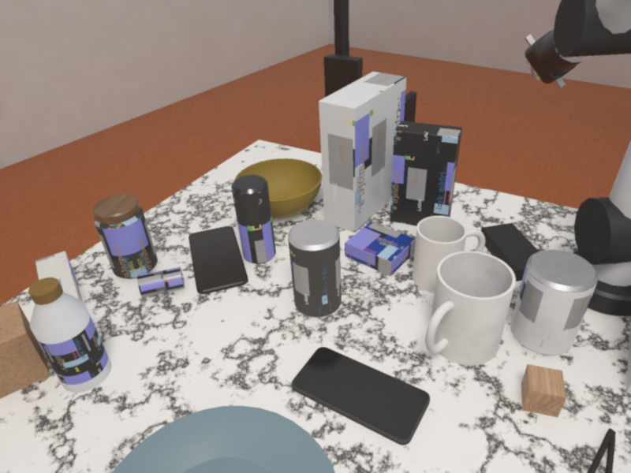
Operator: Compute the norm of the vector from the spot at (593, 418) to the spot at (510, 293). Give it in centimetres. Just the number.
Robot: 15.5
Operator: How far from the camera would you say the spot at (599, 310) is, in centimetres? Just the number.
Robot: 62.9
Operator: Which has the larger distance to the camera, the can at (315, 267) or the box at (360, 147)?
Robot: box
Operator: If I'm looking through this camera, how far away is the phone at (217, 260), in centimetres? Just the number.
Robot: 75.4
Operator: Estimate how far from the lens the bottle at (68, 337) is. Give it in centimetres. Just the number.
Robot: 52.4
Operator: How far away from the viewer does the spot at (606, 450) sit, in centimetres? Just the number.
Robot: 48.2
